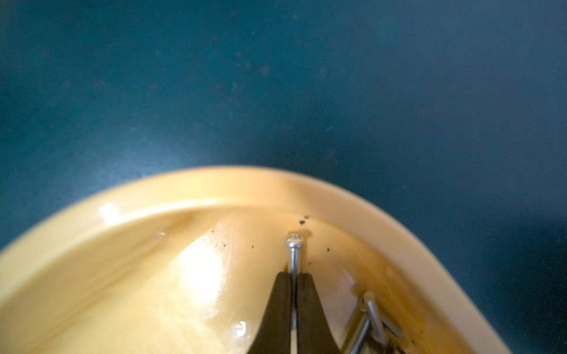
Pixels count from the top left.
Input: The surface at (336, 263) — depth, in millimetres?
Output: ~97 millimetres
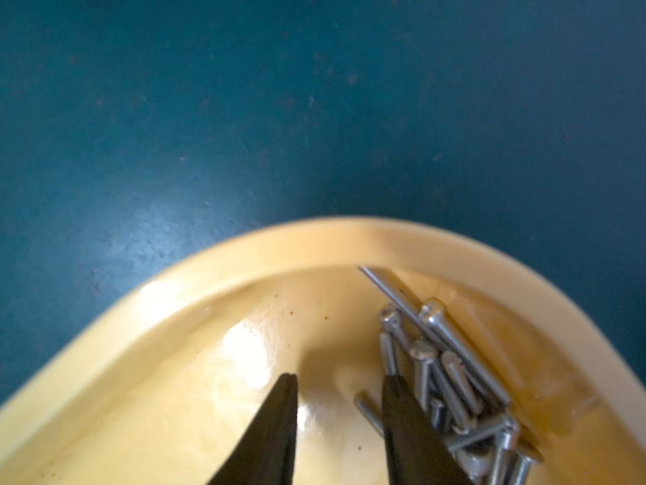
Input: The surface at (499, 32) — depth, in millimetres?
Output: ~96 millimetres
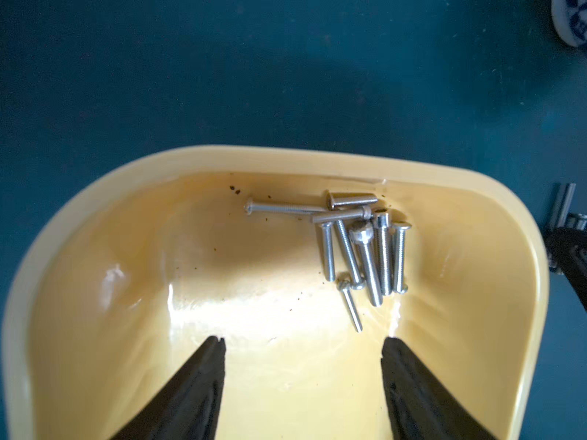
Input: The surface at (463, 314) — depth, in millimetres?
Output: ~112 millimetres
